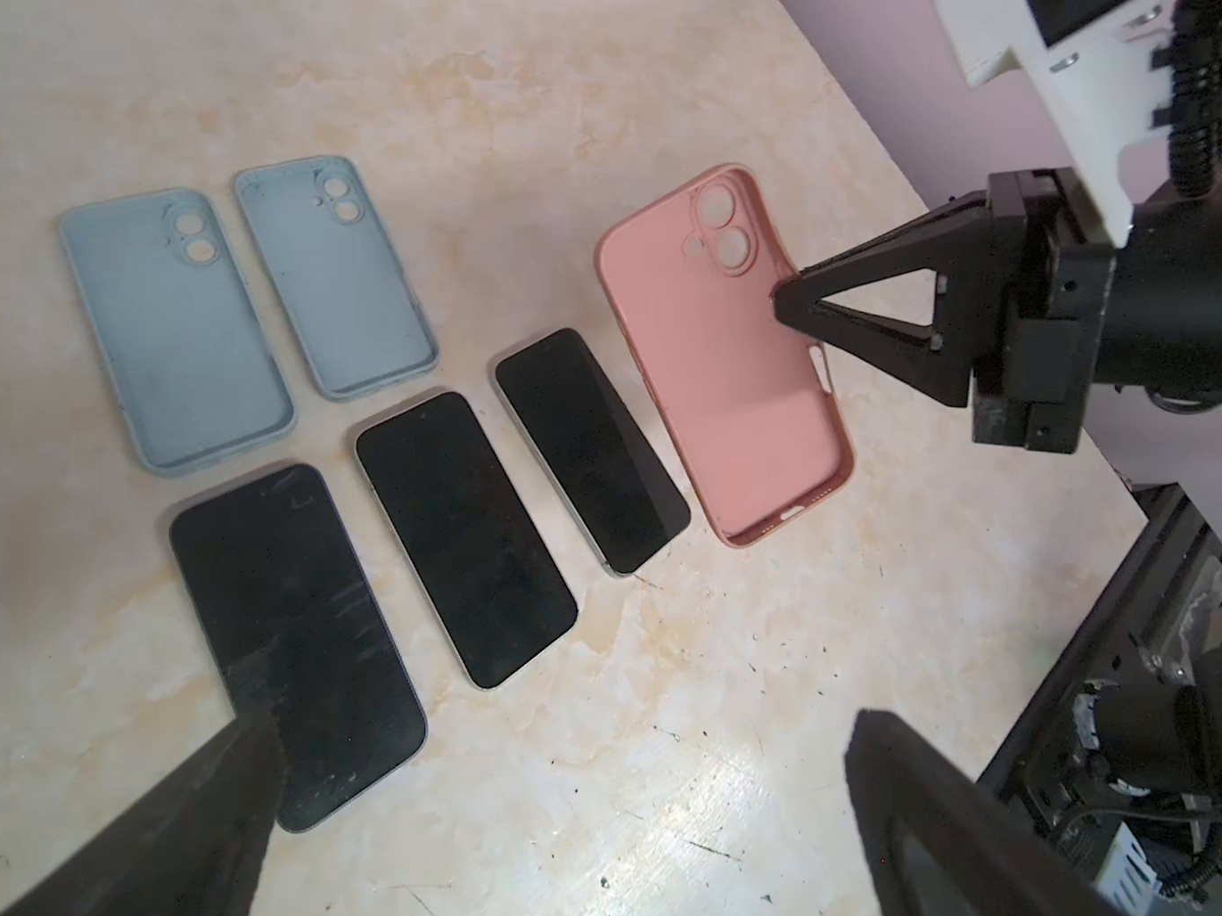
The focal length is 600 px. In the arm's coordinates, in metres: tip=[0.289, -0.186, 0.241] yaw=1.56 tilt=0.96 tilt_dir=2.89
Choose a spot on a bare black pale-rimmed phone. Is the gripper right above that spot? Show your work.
Bare black pale-rimmed phone: at (602, 462)
Going straight down, the gripper lands at: (407, 735)
Offset right in the picture ≈ 0.106 m
Offset up in the picture ≈ 0.141 m
Picture right, in the arm's axes = (cos(yaw), sin(yaw)) = (cos(1.56), sin(1.56)) = (0.011, 1.000)
Picture up, in the arm's axes = (-sin(yaw), cos(yaw)) = (-1.000, 0.011)
Move = offset right · picture right + offset up · picture up = 0.106 · (0.011, 1.000) + 0.141 · (-1.000, 0.011) = (-0.140, 0.108) m
New position = tip + move = (0.289, -0.186) + (-0.140, 0.108) = (0.149, -0.078) m
Length of the move = √((-0.140)² + 0.108²) = 0.177 m
Lined up (within 0.02 m)? 0.177 ≥ 0.02, so no
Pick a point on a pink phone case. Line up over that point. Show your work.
Pink phone case: at (726, 365)
Going straight down, the gripper lands at: (407, 735)
Offset right in the picture ≈ 0.111 m
Offset up in the picture ≈ 0.135 m
Picture right, in the arm's axes = (cos(yaw), sin(yaw)) = (cos(1.56), sin(1.56)) = (0.011, 1.000)
Picture up, in the arm's axes = (-sin(yaw), cos(yaw)) = (-1.000, 0.011)
Move = offset right · picture right + offset up · picture up = 0.111 · (0.011, 1.000) + 0.135 · (-1.000, 0.011) = (-0.134, 0.112) m
New position = tip + move = (0.289, -0.186) + (-0.134, 0.112) = (0.155, -0.074) m
Length of the move = √((-0.134)² + 0.112²) = 0.175 m
Lined up before the move (within 0.02 m)? 0.175 ≥ 0.02, so no
